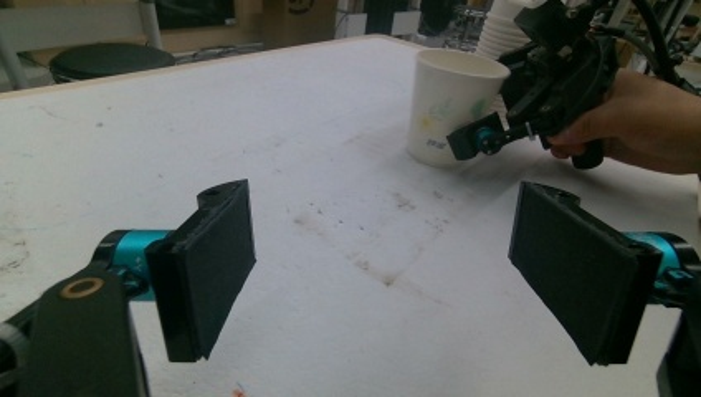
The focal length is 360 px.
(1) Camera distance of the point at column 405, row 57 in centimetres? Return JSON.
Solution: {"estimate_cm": 58.6}
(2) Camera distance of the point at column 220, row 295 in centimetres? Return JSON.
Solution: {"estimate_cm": 8.3}
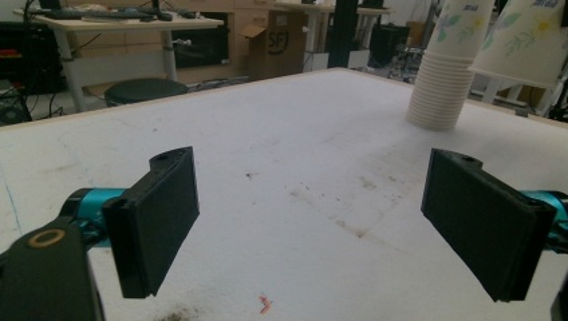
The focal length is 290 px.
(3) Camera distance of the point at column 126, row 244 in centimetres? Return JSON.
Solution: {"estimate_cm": 6.2}
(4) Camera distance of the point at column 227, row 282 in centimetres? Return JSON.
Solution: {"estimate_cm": 17.9}
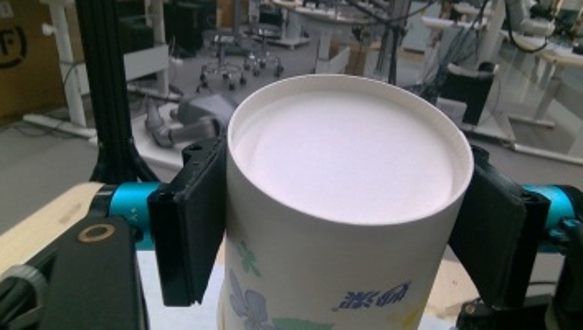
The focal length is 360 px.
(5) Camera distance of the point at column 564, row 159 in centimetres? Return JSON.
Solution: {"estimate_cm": 233.6}
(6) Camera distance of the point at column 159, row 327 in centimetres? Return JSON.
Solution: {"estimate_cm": 32.6}
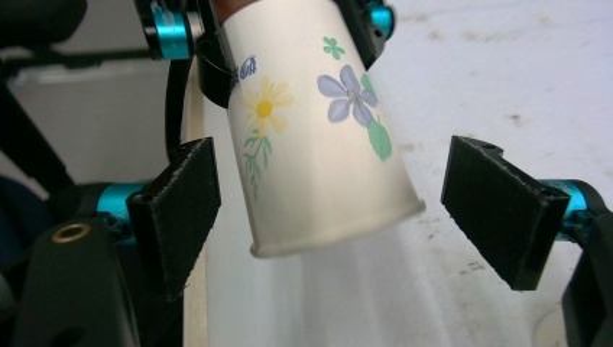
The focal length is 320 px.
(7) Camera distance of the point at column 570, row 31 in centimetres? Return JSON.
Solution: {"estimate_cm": 33.9}
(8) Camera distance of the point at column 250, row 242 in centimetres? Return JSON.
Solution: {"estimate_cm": 20.1}
